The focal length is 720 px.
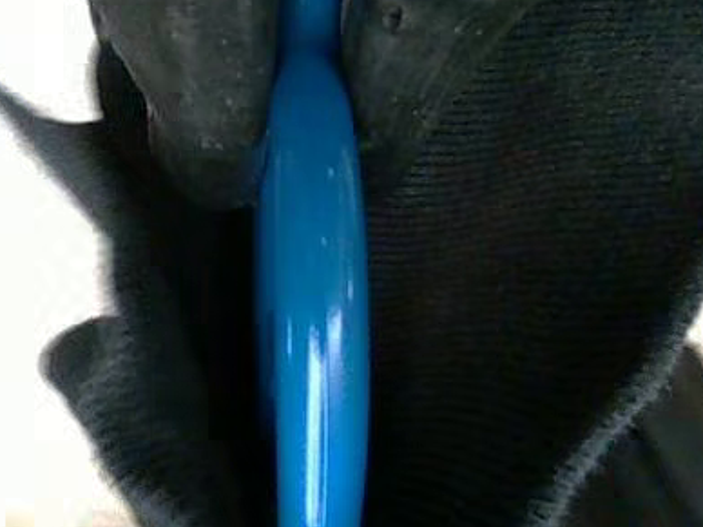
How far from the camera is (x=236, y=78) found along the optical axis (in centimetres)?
6.5

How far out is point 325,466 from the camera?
7.4cm

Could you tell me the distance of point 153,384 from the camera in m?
0.08

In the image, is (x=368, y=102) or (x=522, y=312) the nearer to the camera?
(x=368, y=102)

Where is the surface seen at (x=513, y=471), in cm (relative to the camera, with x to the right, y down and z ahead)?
(1.8, 2.3, 8.4)

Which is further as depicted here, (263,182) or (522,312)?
(522,312)

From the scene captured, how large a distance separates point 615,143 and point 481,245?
21mm

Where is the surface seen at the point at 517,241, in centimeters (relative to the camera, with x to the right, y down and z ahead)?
(2.2, -0.3, 9.8)

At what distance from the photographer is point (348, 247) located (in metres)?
0.07

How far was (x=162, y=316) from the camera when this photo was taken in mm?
81

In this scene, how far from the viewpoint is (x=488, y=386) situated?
0.09 meters

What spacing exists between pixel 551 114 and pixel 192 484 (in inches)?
2.62

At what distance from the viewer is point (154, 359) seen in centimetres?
7.8

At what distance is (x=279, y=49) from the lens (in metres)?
0.07

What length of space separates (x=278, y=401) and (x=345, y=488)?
0.037 ft

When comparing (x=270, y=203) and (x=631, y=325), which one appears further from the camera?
(x=631, y=325)

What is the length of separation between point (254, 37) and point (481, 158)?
0.160 feet
